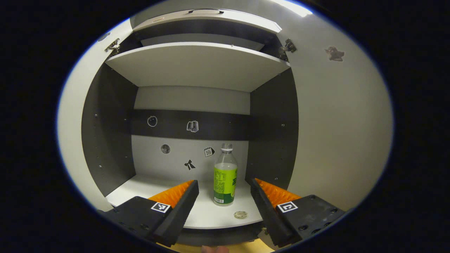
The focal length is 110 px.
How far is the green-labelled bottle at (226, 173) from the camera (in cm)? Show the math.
True size ≈ 5.9 cm
Endpoints: (213, 173), (237, 174)
Size in the image = √((237 - 213)² + (174 - 173)²) = 24 px
Depth = focal length · true size / size in the image = 110 · 5.9 / 24 = 27.0 cm
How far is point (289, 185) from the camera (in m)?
0.182
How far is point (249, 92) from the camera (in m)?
0.469
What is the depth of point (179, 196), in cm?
9.7
